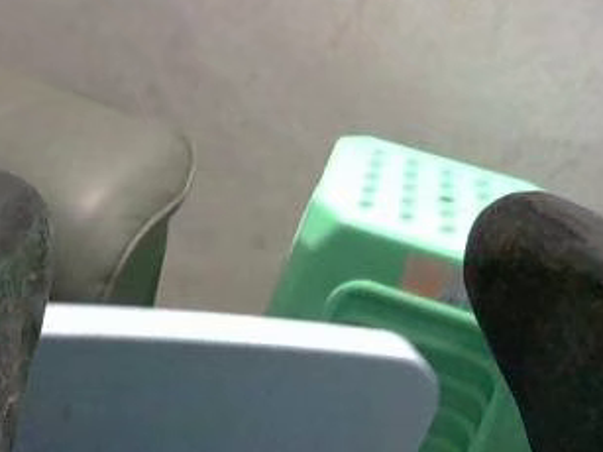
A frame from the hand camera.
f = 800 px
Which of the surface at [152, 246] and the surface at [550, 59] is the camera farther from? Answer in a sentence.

That's the surface at [550, 59].

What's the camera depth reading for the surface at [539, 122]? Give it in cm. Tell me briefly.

96.9 cm from the camera.

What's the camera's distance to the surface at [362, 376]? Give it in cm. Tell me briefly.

Around 47.0 cm.

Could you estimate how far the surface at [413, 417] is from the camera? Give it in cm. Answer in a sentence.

That's 49.1 cm.

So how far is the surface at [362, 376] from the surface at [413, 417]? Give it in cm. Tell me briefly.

Straight line: 4.6 cm.

